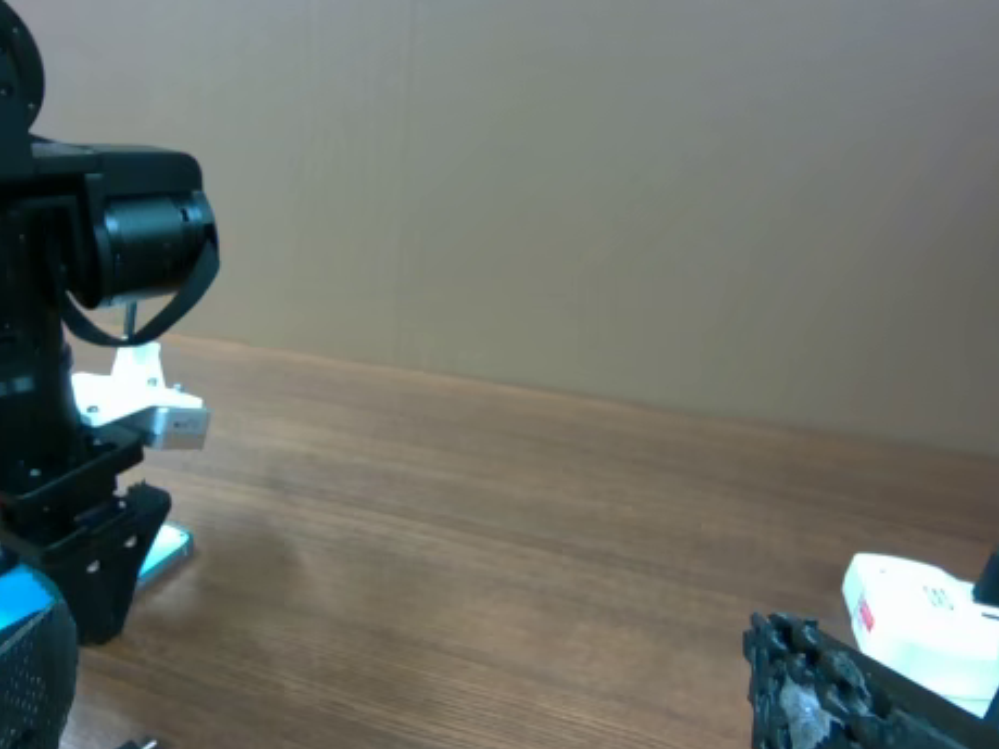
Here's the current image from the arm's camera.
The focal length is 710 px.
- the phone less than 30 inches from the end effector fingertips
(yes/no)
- Yes.
